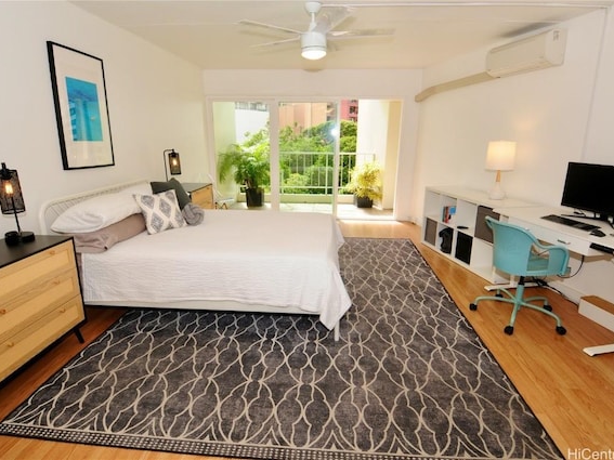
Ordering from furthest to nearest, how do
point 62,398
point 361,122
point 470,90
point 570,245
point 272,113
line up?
point 361,122, point 272,113, point 470,90, point 570,245, point 62,398

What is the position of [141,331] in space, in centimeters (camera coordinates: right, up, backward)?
(-131, -81, -275)

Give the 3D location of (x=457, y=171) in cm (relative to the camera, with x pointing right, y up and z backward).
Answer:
(218, 85, -497)

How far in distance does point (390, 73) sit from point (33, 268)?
5.66 meters

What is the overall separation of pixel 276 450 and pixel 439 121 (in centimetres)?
513

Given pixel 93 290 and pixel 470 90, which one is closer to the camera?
pixel 93 290

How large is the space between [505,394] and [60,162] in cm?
373

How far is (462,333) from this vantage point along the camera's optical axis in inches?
108

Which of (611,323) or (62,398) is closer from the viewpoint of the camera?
(62,398)

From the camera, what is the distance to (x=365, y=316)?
9.82ft

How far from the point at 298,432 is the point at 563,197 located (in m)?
2.96

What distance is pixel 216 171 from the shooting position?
6.59m

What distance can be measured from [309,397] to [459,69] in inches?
188

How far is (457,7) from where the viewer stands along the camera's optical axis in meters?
2.91

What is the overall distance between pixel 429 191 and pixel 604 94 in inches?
86.0

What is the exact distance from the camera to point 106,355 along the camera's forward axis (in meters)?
2.45

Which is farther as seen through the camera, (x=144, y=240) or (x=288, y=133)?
(x=288, y=133)

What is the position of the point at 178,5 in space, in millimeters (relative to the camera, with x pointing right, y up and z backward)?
(-1110, 1933, -2981)

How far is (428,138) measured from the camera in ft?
18.8

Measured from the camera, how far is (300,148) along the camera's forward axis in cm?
643

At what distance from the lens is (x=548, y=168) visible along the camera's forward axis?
137 inches

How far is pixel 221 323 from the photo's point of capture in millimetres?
2889

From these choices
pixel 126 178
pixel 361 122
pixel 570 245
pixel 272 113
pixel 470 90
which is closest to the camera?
pixel 570 245
